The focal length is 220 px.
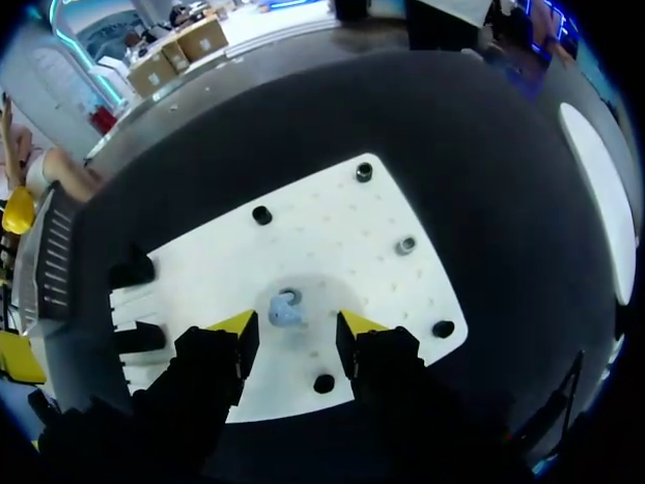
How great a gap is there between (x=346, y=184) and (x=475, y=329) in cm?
14.2

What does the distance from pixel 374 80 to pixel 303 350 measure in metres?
0.279

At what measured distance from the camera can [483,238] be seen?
0.136 metres

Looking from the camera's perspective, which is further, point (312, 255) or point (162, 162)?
point (162, 162)

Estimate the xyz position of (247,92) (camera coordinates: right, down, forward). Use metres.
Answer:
(-0.093, -0.192, 0.223)

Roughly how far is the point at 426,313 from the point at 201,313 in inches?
6.05

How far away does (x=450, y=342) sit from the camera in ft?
0.373

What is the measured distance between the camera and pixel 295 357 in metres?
0.123

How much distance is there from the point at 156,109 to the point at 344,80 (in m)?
2.674

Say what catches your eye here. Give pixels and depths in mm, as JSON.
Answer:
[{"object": "earbud", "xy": [286, 306], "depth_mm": 112}]

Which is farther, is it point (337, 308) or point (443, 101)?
point (443, 101)

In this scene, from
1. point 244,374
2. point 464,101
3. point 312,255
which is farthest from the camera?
point 464,101

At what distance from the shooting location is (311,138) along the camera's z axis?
18.0cm

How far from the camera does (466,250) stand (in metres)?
0.136

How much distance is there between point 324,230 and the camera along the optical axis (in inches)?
5.80

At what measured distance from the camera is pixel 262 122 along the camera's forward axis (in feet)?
0.642

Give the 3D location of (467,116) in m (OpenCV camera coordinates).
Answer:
(0.164, -0.135, 0.174)

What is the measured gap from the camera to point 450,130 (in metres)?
0.170
